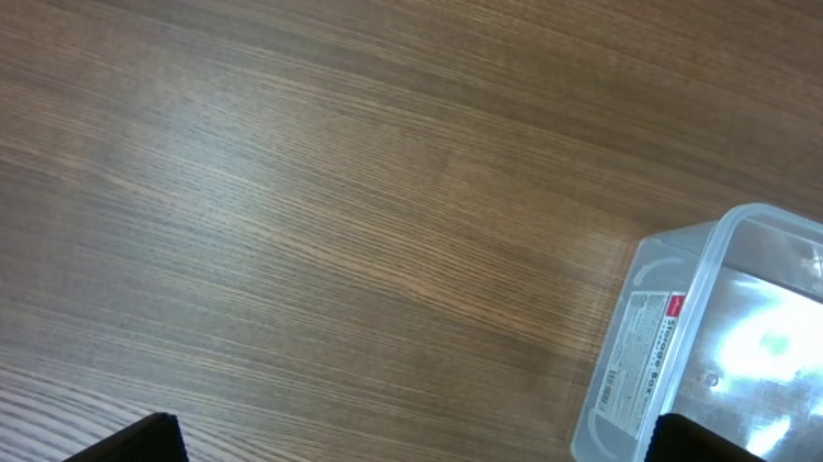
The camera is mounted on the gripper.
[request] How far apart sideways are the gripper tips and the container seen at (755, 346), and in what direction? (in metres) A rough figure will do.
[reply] The left-right offset of the container with respect to the end effector is 0.24 m right.
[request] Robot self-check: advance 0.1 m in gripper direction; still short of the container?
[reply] yep
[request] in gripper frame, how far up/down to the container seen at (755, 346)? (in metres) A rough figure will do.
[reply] The up/down move of the end effector in its own frame that lines it up with the container seen at (755, 346) is 0.13 m down.
